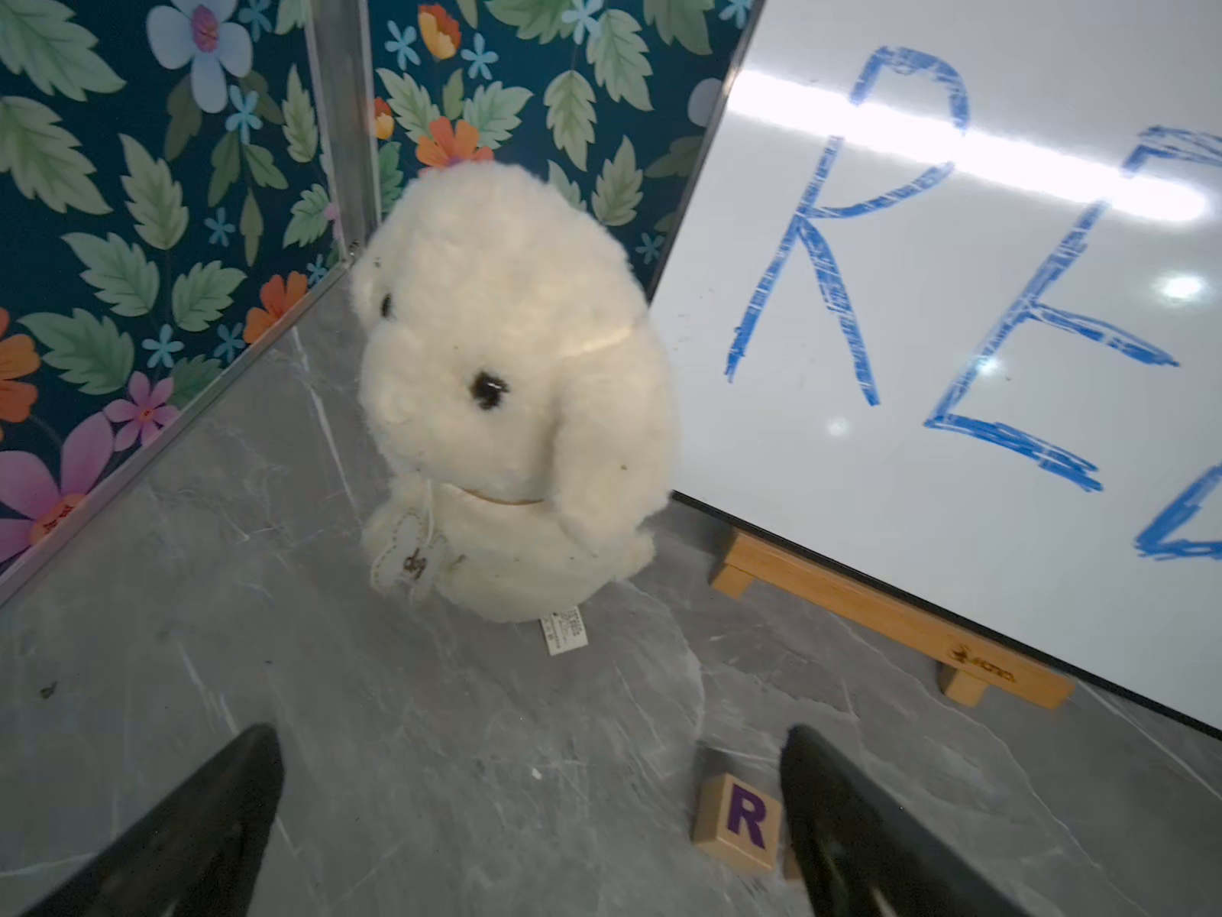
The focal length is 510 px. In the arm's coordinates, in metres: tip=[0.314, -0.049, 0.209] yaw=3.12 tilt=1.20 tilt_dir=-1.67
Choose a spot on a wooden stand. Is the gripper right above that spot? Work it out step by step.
Wooden stand: at (977, 666)
Where the gripper would land: (466, 868)
Gap right in the image ≈ 0.276 m
Gap up in the image ≈ 0.083 m
Image right, in the arm's axes = (cos(yaw), sin(yaw)) = (cos(3.12), sin(3.12)) = (-1.000, 0.022)
Image up, in the arm's axes = (-sin(yaw), cos(yaw)) = (-0.022, -1.000)
Move = gap right × image right + gap up × image up = 0.276 × (-1.000, 0.022) + 0.083 × (-0.022, -1.000) = (-0.278, -0.077) m
New position = tip + move = (0.314, -0.049) + (-0.278, -0.077) = (0.036, -0.126) m
Distance to move = √((-0.278)² + (-0.077)²) = 0.288 m
Lined up (within 0.02 m)? 0.288 ≥ 0.02, so no
